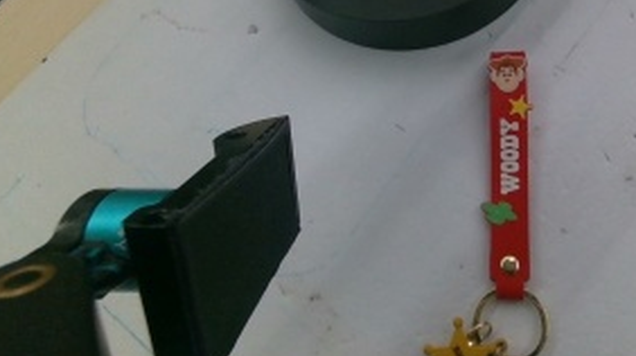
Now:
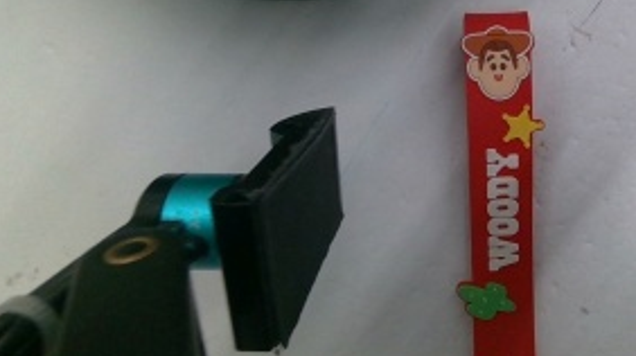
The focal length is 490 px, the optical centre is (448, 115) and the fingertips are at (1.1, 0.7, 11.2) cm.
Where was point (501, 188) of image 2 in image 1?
[508, 142]
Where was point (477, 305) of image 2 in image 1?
[492, 215]
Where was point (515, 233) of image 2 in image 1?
[517, 171]
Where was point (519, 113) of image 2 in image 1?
[518, 99]
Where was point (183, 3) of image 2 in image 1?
[337, 58]
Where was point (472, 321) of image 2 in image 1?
[490, 225]
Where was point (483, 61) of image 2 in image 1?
[499, 72]
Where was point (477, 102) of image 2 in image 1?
[494, 93]
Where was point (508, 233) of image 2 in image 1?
[513, 171]
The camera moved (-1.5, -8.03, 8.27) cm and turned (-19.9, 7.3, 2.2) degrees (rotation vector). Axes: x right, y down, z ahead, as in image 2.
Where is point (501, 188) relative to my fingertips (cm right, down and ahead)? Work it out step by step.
Same point in image 1: (508, 142)
Lens distortion: small
Corrected for the turn = (508, 142) rotated by (19.9, -7.3, -2.2) degrees = (444, -33)
Disparity in y = -33 - 188 = -221 px
Pixels from centre = -33 - 115 = -148 px
Depth = (focal length * move down - pixels from centre * move ahead) / disparity = (490 * (-8.03) - (-148) * 8.27) / (-221) = (-3934.7 - (-1223.96)) / (-221) = -2710.74 / (-221) = 12.3 cm
Right of the camera = (x - centre x) * depth / focal length = (501 - 448) * 12.3 / 490 = 1.3 cm
Down from the camera = (y - centre y) * depth / focal length = (188 - 115) * 12.3 / 490 = 1.8 cm
From the fingertips = (right, down, depth) - fingertips = (1.3, 1.8, 12.3) - (1.1, 0.7, 11.2) = (0.2, 1.1, 1.1) cm
Between the fingers? maybe
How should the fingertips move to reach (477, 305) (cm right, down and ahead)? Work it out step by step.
Same point in image 1: (492, 215)
Lens distortion: small
Corrected for the turn = (492, 215) rotated by (19.9, -7.3, -2.2) degrees = (429, 42)
Disparity in y = 42 - 305 = -263 px
Pixels from centre = 42 - 115 = -73 px
Depth = (focal length * move down - pixels from centre * move ahead) / disparity = (490 * (-8.03) - (-73) * 8.27) / (-263) = (-3934.7 - (-603.71)) / (-263) = -3330.99 / (-263) = 12.7 cm
Right of the camera = (x - centre x) * depth / focal length = (477 - 448) * 12.7 / 490 = 0.8 cm
Down from the camera = (y - centre y) * depth / focal length = (305 - 115) * 12.7 / 490 = 4.9 cm
From the fingertips = (right, down, depth) - fingertips = (0.8, 4.9, 12.7) - (1.1, 0.7, 11.2) = (-0.3, 4.2, 1.5) cm
Between the fingers? no
